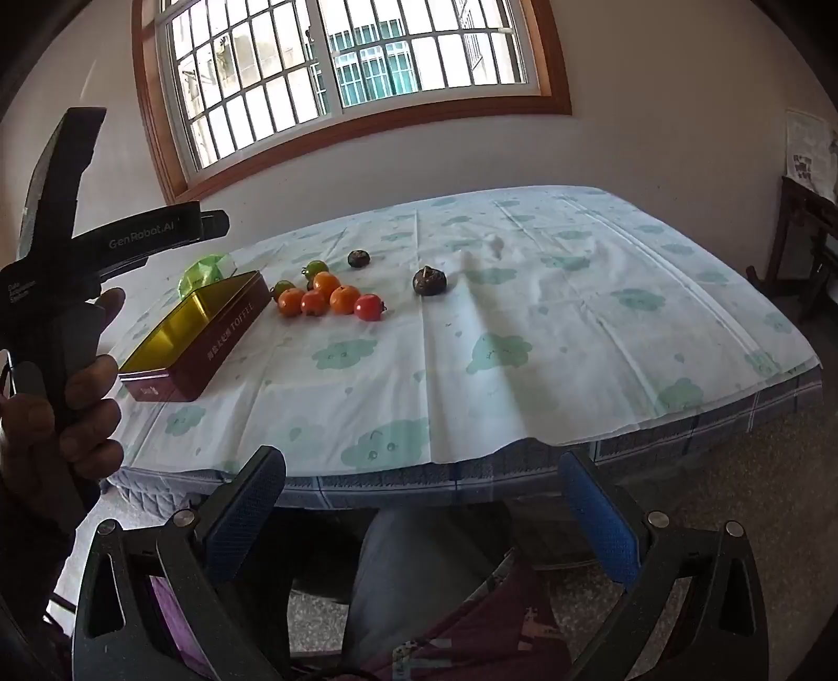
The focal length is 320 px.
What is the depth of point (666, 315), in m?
0.268
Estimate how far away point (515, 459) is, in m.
0.193
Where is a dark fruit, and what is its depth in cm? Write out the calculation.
Pixel: (429, 282)
Edges: (412, 281), (446, 281)
Size in the image = 446 - 412 = 34 px
Actual size: about 3.9 cm
Depth = focal length * actual size / size in the image = 320 * 3.9 / 34 = 36.7 cm
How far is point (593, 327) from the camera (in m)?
0.273
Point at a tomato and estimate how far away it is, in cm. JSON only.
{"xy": [289, 301], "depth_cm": 38.1}
